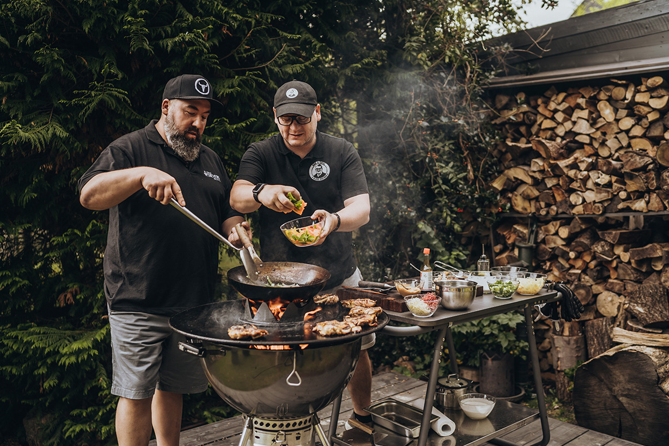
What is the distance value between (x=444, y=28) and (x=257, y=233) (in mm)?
2864

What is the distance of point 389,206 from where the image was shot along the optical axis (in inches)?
193

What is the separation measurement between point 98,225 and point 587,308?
4.19 metres

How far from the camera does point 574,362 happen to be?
4.29 metres

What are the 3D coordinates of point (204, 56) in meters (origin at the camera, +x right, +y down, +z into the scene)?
(-0.98, -1.26, 3.56)

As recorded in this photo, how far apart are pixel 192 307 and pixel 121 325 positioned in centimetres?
36

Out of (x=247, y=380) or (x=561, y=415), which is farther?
(x=561, y=415)

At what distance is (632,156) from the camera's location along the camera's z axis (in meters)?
3.92

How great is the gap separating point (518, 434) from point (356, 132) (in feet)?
10.2

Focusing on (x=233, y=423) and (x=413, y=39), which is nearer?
(x=233, y=423)

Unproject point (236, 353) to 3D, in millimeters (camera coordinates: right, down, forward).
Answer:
(-406, 541, 1957)

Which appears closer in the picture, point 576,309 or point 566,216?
point 576,309

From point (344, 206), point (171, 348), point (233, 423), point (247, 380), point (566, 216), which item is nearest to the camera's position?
point (247, 380)

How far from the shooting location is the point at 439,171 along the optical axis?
472cm

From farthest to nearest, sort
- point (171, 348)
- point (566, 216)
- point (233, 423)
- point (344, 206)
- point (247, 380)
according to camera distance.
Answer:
point (566, 216) → point (233, 423) → point (344, 206) → point (171, 348) → point (247, 380)

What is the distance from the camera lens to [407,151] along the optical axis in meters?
4.86

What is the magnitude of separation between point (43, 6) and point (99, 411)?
280cm

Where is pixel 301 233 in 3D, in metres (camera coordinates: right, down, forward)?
(-0.17, 0.05, 2.42)

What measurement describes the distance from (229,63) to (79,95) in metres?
1.19

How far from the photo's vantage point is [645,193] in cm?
386

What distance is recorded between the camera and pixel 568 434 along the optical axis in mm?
3469

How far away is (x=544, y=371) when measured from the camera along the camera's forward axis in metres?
4.61

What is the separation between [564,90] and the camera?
4.47 meters
